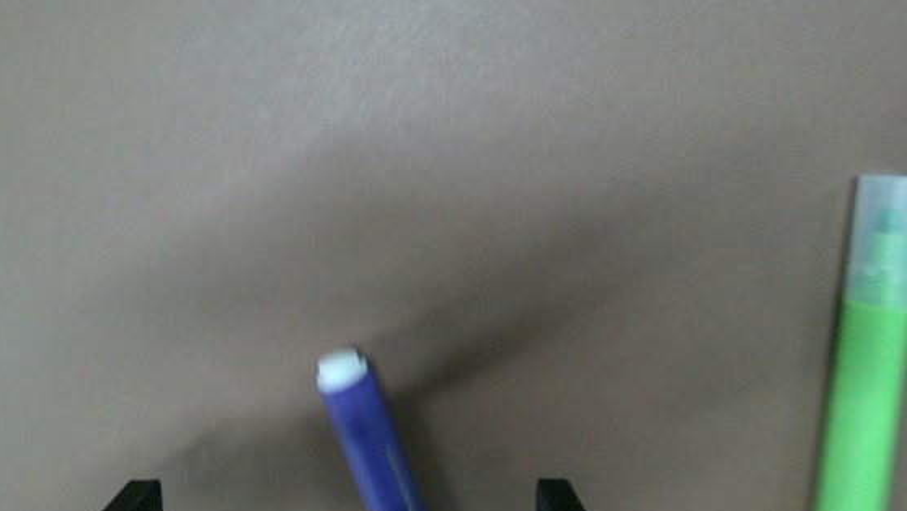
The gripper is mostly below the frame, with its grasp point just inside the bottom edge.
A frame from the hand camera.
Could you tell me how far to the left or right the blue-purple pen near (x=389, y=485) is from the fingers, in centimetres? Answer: 1.0 centimetres right
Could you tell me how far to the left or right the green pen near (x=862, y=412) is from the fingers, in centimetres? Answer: 14.1 centimetres right
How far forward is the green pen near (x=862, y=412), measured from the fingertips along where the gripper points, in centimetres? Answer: 1.1 centimetres
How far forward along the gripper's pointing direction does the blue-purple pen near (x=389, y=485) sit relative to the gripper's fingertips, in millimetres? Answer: 13 millimetres
